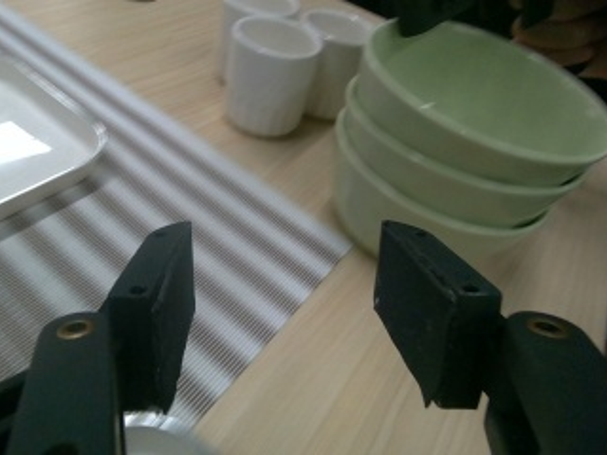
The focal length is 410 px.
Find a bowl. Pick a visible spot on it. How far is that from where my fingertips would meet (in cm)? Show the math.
Where the fingertips would meet: at (282, 254), depth ≈ 11.4 cm
Bowl: at (482, 201), depth ≈ 18.7 cm
Forward = object depth - fingertip depth = 18.7 - 11.4 = 7.3 cm
Right of the fingertips ≈ 9.8 cm
Down from the fingertips ≈ -1.9 cm
Total distance = √(forward² + right² + down²) = √(7.3² + 9.8² + (-1.9)²) = 12.4 cm
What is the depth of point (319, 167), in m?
0.31
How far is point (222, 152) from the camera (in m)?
0.30
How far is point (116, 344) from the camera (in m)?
0.07
